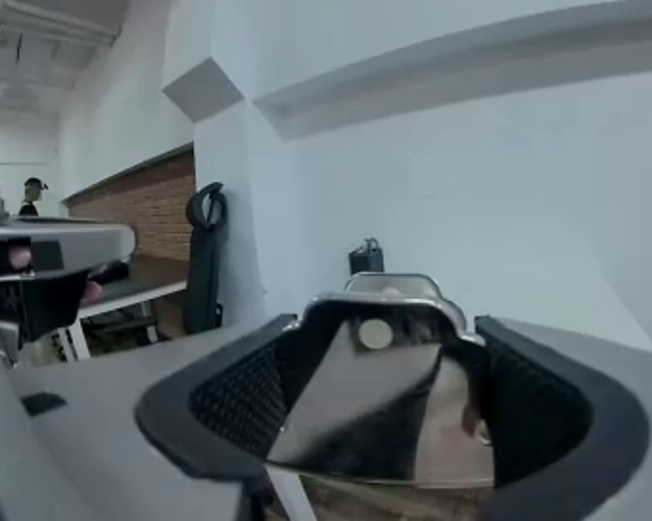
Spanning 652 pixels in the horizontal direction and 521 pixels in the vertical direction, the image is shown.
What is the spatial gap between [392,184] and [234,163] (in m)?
0.612

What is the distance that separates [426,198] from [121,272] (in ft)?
5.433

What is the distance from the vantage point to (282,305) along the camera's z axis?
3.921 ft

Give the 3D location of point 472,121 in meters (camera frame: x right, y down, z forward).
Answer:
(0.435, -0.402, 0.717)

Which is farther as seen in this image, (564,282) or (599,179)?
(564,282)

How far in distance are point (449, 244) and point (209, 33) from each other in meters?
1.133

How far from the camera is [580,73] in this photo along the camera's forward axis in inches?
19.41

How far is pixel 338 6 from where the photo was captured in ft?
2.307

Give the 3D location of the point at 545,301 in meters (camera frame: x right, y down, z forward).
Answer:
(0.646, 0.161, 0.741)

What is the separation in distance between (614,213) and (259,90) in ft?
4.138

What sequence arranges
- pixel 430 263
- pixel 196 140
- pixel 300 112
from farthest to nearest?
pixel 196 140 → pixel 300 112 → pixel 430 263

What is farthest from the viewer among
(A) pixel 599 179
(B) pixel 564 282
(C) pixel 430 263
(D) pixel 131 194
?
(D) pixel 131 194

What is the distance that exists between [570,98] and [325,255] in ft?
3.313

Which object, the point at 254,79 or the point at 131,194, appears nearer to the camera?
the point at 254,79

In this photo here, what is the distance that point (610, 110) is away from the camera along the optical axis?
477 mm

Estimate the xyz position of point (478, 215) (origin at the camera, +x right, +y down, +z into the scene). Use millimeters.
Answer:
(458, -120, 791)

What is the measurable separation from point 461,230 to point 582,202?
0.372 meters

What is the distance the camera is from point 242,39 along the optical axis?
0.923m

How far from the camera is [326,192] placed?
3.573ft

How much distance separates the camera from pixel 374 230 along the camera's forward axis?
1.009m

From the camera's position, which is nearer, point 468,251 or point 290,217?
point 468,251

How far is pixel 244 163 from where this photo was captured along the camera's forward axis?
1047 mm

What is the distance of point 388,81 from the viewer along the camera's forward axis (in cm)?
83.2
